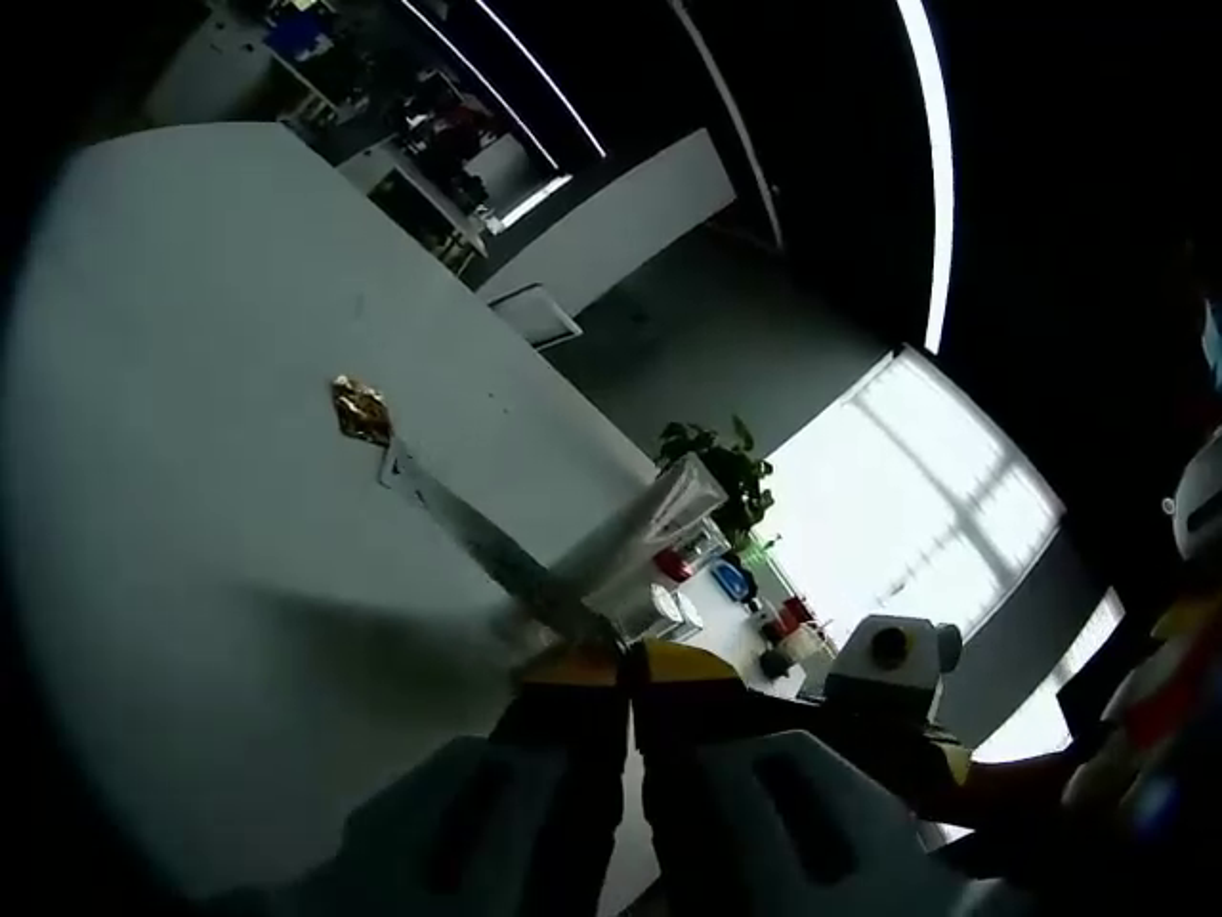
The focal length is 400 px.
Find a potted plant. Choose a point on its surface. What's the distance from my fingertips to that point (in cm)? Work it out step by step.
Where the fingertips would meet: at (612, 612), depth ≈ 12.4 cm
Potted plant: at (736, 469), depth ≈ 99.6 cm
Forward = object depth − fingertip depth = 99.6 − 12.4 = 87.2 cm
Right of the fingertips ≈ 29.7 cm
Down from the fingertips ≈ -2.0 cm
Distance = √(forward² + right² + down²) = √(87.2² + 29.7² + (-2.0)²) = 92.1 cm
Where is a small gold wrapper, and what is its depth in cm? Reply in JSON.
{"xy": [363, 415], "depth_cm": 28.8}
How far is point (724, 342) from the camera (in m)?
2.993
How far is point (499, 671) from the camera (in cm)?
23.9
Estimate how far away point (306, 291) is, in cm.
29.6
